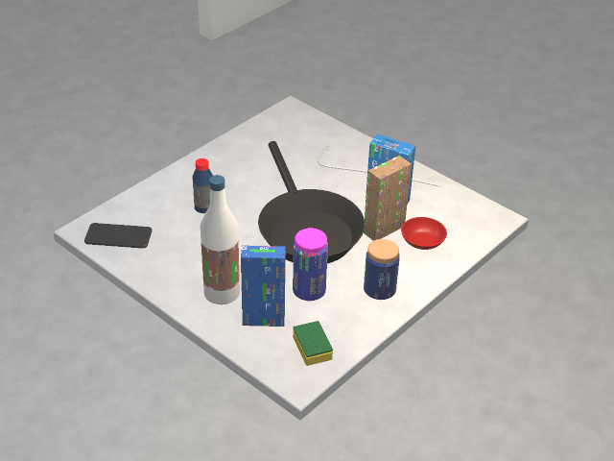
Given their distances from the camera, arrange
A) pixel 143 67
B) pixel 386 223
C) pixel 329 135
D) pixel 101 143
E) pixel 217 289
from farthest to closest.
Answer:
pixel 143 67, pixel 101 143, pixel 329 135, pixel 386 223, pixel 217 289

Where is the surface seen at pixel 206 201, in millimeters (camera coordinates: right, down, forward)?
(-231, -67, 2364)

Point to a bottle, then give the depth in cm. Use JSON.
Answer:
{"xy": [201, 185], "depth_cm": 233.3}

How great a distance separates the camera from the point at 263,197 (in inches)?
95.92

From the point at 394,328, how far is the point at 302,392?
0.257 meters

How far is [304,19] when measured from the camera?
4.366m

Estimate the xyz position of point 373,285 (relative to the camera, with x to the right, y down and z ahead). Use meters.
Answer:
(0.140, 0.115, 2.150)

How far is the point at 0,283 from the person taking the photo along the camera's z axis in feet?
10.124

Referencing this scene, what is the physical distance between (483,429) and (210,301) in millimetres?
938

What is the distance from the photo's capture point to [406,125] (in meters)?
3.777

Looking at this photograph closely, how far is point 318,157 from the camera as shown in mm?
2556

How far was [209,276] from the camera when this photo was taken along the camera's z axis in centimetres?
211.2

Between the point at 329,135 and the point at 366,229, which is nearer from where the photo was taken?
the point at 366,229

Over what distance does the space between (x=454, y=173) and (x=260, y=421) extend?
1270 mm

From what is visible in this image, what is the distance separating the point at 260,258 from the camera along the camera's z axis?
6.531 ft

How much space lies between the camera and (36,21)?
4303 millimetres

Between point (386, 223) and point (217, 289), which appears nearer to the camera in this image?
point (217, 289)

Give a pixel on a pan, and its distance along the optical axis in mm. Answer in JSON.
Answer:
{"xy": [309, 214], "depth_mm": 2384}

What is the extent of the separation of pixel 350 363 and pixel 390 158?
530 mm
